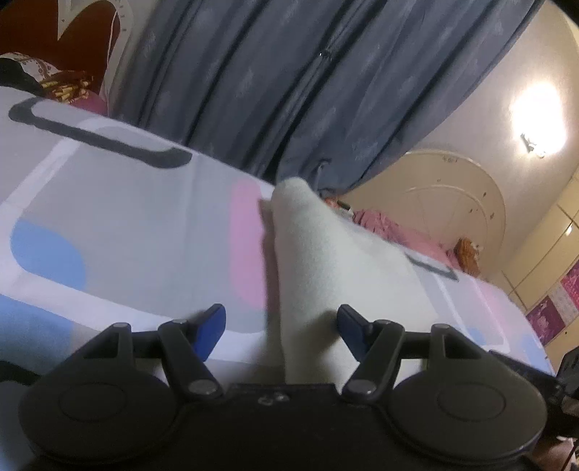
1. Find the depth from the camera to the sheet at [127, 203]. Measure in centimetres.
17.3 centimeters.
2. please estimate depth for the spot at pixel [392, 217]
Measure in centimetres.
142.6 centimeters.
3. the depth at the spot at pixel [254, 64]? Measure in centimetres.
83.5 centimeters.
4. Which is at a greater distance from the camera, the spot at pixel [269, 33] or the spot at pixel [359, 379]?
The spot at pixel [269, 33].
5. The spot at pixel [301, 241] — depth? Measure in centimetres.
18.7 centimeters.
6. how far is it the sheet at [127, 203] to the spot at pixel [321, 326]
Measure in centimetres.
15.9 centimeters.
